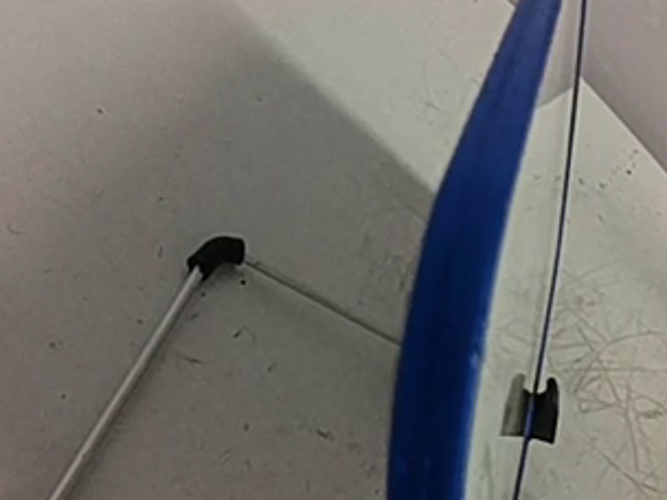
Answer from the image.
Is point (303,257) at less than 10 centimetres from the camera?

No.

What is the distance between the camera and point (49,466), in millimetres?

219 millimetres.

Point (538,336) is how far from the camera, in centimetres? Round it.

39 centimetres.

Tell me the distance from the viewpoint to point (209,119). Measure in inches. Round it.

14 inches.

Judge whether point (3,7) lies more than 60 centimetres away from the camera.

No.

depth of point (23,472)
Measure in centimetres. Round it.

21 centimetres.

